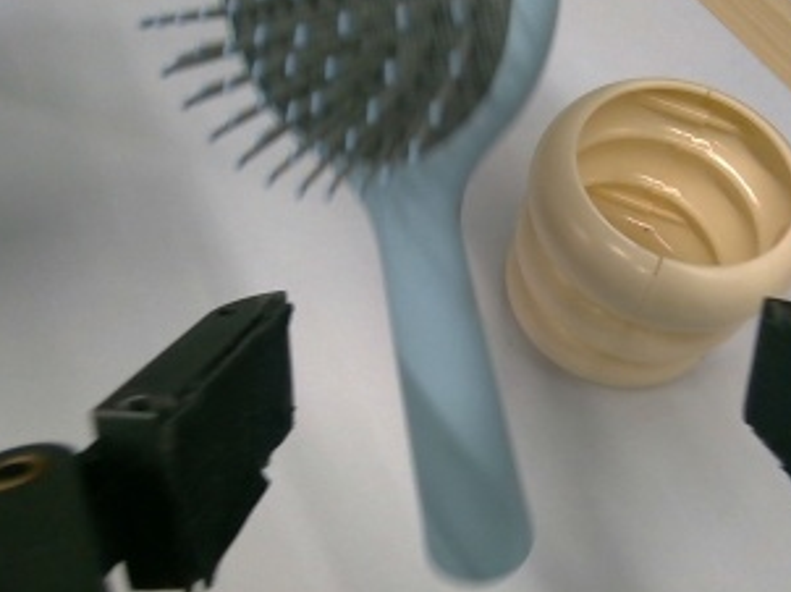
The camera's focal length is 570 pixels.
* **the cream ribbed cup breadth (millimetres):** 123
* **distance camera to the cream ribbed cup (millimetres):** 248
